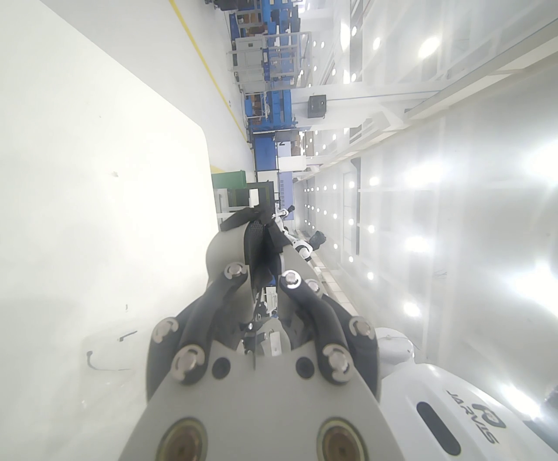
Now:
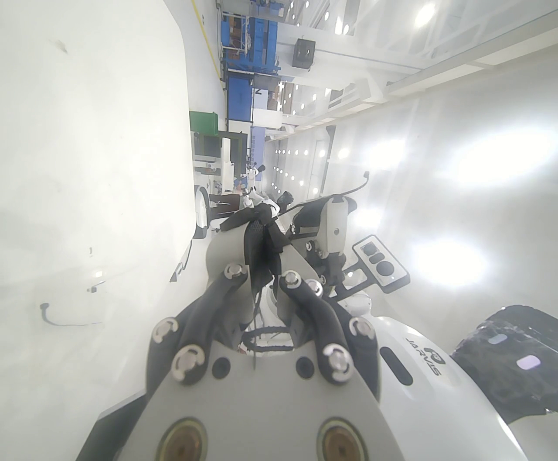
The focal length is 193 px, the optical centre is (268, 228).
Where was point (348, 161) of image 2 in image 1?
[381, 188]
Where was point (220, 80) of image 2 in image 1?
[247, 143]
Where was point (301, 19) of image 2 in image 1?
[311, 81]
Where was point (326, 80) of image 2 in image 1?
[342, 121]
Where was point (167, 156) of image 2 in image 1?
[193, 220]
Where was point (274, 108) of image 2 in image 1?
[298, 153]
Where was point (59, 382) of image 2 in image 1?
[96, 421]
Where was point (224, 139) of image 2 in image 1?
[251, 190]
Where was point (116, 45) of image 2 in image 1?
[151, 160]
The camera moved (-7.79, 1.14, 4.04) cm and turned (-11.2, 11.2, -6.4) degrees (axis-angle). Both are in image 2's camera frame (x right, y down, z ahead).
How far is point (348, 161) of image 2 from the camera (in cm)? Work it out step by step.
In image 1: (381, 188)
Lens distortion: small
Without the rotation = (381, 188) rotated by (11.2, -11.2, 6.4) degrees = (345, 163)
Disparity in x = 345 - 348 = -3 px, too small to triangulate
Depth ≈ 519.6 cm
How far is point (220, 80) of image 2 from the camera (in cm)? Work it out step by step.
In image 1: (247, 143)
Lens distortion: small
Without the rotation = (247, 143) rotated by (11.2, -11.2, 6.4) degrees = (216, 84)
Disparity in x = 216 - 220 = -4 px, too small to triangulate
Depth ≈ 469.7 cm
